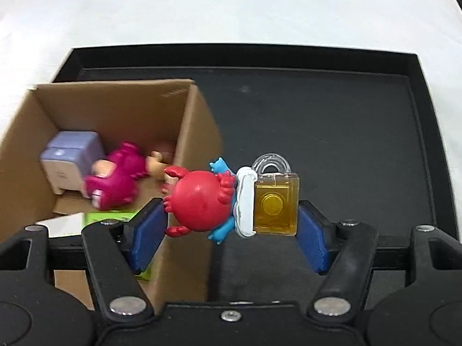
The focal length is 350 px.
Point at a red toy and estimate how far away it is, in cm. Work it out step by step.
Pixel: (199, 201)
Opposite edges: (198, 231), (200, 170)
Span in pixels = sqrt((200 - 198)^2 + (231 - 170)^2) = 61 px
Real span ≈ 2.4 cm
Depth = focal length * real span / span in pixels = 350 * 2.4 / 61 = 13.8 cm
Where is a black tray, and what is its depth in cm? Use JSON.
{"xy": [351, 119], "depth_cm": 33.2}
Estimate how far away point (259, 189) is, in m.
0.133
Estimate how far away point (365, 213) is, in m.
0.273
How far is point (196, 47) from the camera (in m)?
0.375
